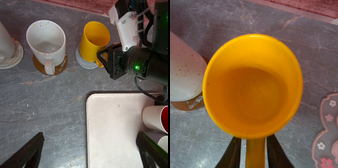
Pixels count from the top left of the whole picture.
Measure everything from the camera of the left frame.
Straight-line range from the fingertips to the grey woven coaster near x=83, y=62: 28.4 centimetres.
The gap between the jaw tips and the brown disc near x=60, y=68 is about 26.4 centimetres.
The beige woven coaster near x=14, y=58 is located 33.4 centimetres from the end effector's fingertips.
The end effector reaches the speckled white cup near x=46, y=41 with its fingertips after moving 14.0 centimetres to the left, 6.5 centimetres up and 26.5 centimetres forward.
